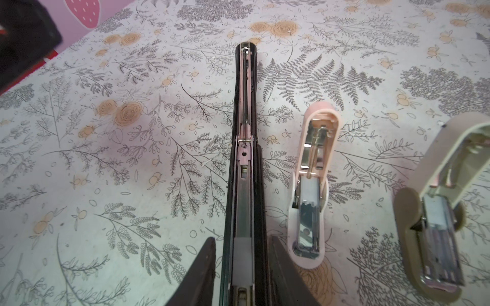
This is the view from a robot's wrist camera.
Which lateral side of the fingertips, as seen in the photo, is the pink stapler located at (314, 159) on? right
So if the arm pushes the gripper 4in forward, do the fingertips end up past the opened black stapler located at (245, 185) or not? yes
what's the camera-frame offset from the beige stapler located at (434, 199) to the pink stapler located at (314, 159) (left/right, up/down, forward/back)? left by 3.1in / up by 1.0in / forward by 0.4in
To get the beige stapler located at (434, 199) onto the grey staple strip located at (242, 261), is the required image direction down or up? down
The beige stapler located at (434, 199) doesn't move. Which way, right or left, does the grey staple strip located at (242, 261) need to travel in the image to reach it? right
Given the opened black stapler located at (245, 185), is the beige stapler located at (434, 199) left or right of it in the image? right
